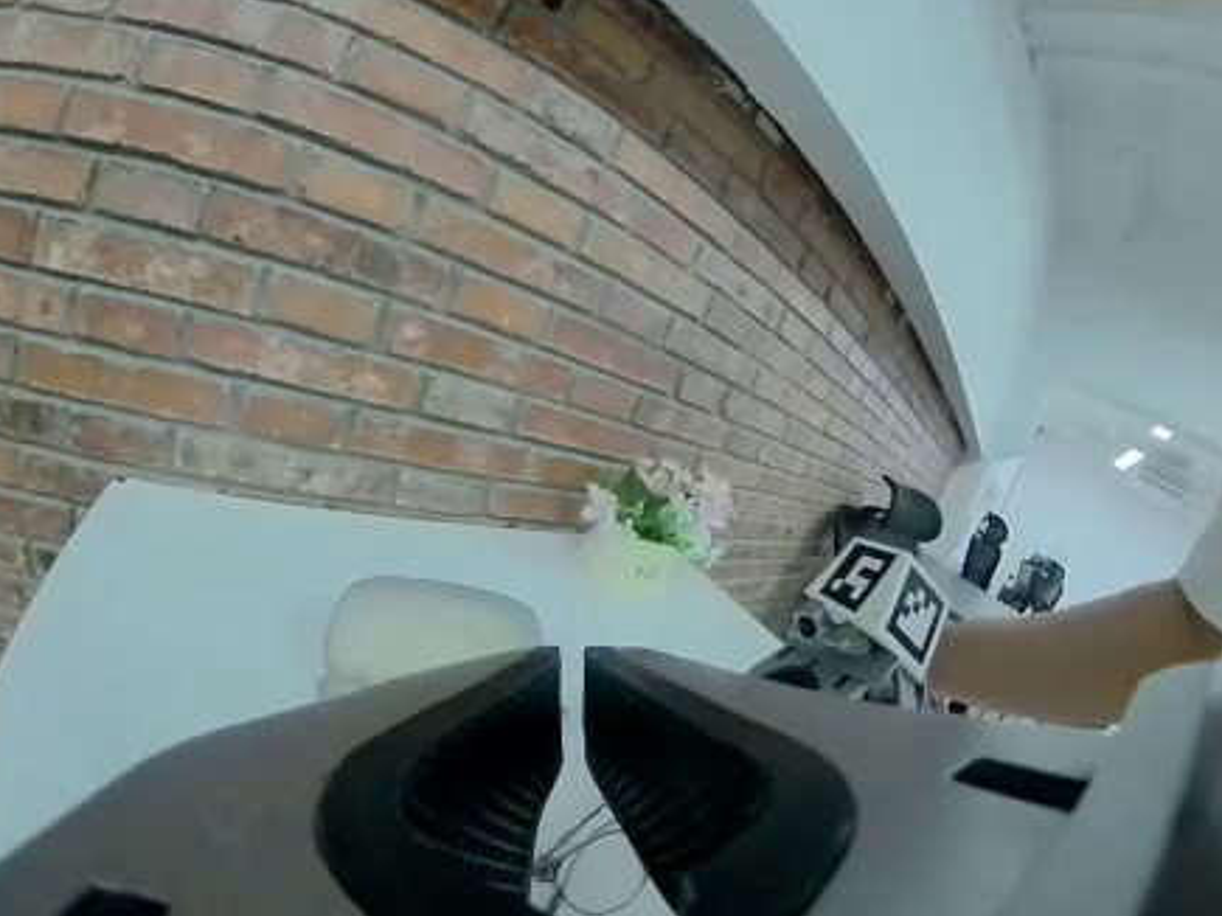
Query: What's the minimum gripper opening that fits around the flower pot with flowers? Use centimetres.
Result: 17.2
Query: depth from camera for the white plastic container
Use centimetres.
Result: 28.8
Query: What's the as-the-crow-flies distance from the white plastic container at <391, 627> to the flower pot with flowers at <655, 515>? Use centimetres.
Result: 33.0
